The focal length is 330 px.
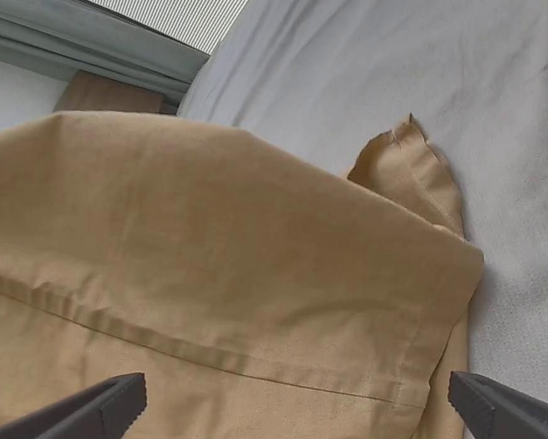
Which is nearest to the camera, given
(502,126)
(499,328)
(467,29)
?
(499,328)

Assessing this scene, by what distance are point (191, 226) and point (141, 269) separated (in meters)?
0.040

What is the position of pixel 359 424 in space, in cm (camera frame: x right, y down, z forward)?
(4.3, 10.7, 15.0)

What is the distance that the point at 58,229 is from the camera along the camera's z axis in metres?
0.177

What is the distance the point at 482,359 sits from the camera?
0.158 meters

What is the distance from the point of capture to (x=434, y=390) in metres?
0.166

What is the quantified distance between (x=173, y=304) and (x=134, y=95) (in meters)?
1.347

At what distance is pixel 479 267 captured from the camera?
0.162 metres

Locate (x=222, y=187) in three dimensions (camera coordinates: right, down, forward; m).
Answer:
(-0.026, -0.016, 0.162)

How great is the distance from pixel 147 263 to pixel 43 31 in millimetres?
1355

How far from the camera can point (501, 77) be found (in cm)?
18.3

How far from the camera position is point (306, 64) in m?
0.444

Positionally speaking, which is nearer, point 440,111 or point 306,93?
point 440,111

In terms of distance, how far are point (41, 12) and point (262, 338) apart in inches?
54.73

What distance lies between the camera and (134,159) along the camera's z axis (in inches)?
6.63

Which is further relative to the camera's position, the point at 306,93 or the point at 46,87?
the point at 46,87

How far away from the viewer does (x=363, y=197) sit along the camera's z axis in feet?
0.523

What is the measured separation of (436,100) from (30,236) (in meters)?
0.303

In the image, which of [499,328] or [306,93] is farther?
[306,93]

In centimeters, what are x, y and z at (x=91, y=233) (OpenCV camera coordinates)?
(-10.6, 0.8, 17.6)

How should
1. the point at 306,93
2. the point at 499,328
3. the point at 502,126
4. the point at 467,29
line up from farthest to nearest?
the point at 306,93
the point at 467,29
the point at 502,126
the point at 499,328

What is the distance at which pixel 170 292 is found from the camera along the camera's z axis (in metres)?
0.175

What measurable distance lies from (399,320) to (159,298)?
0.135m
